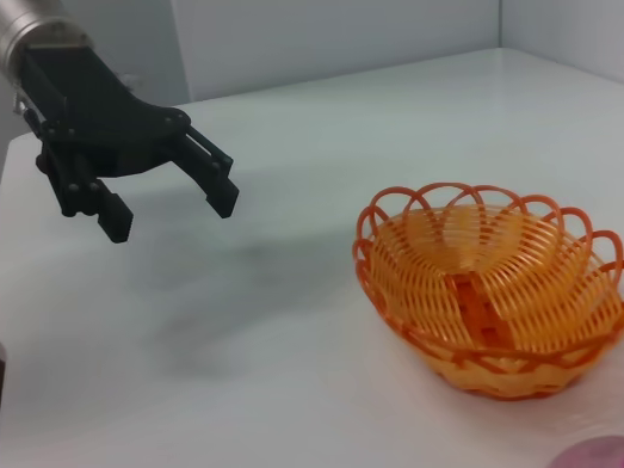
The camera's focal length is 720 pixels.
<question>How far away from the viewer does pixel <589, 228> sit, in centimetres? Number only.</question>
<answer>36.8</answer>
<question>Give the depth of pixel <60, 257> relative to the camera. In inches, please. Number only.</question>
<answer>20.1</answer>
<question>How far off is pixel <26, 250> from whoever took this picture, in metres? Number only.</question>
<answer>0.527</answer>
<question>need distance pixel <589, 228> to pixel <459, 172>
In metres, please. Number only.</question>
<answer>0.208</answer>
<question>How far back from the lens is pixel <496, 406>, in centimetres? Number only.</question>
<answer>32.5</answer>
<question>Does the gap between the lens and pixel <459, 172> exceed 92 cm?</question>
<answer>no</answer>
